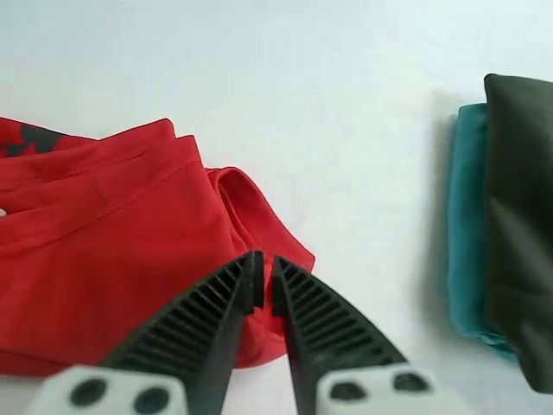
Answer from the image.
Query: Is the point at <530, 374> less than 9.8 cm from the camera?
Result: Nope
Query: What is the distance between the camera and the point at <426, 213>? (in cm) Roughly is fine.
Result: 21 cm
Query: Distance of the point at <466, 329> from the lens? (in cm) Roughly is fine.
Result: 16 cm
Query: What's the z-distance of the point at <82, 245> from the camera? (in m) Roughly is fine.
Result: 0.16 m
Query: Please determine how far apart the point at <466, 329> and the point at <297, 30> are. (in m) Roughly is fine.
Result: 0.21 m
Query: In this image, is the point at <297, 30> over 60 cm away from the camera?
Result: Nope
